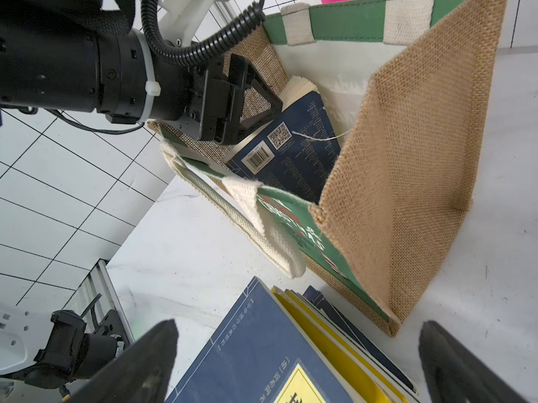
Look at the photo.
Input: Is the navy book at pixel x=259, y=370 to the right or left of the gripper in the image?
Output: left
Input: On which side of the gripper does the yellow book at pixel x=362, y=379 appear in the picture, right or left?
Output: right
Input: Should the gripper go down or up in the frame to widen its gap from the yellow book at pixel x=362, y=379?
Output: up
